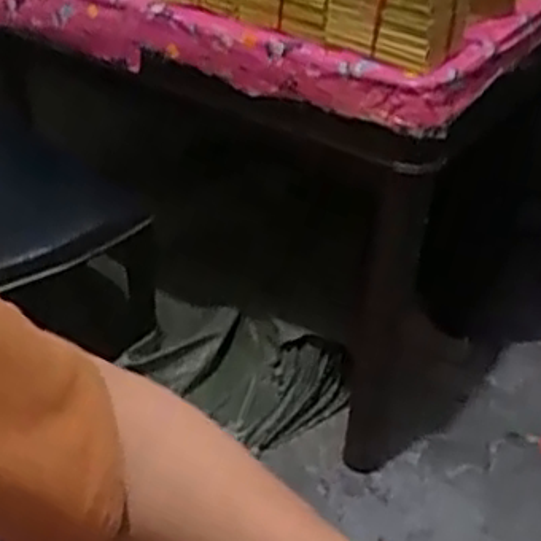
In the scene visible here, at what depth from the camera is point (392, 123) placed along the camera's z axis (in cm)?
137.0

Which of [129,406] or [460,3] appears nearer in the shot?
[129,406]

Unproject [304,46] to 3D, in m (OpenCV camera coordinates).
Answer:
(0.052, -0.343, 1.415)

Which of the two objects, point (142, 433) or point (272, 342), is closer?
point (142, 433)

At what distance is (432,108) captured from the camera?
1.345m

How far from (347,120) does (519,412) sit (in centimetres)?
91.3

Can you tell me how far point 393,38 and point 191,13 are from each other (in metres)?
0.369

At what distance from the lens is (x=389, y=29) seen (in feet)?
4.392

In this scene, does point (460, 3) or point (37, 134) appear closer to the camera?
point (460, 3)

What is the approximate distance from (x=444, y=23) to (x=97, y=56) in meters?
0.626

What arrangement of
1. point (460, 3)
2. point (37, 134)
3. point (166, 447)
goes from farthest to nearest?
point (37, 134) → point (460, 3) → point (166, 447)

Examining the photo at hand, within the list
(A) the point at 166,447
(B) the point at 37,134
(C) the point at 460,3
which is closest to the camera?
(A) the point at 166,447

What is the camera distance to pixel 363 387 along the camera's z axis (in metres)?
2.224

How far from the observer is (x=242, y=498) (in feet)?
1.166

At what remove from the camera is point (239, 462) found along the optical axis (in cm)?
36.8

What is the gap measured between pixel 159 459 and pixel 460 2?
1.116 meters

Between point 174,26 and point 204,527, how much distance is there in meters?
1.295

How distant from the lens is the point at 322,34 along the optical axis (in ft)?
4.584

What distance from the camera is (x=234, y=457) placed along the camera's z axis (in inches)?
14.58

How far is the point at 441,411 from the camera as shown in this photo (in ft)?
7.086

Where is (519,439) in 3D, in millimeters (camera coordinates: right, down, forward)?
(505, 342, 2002)

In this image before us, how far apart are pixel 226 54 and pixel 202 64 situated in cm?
5.8

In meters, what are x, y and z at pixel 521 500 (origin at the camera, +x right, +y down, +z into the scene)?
(0.505, 0.463, 2.000)
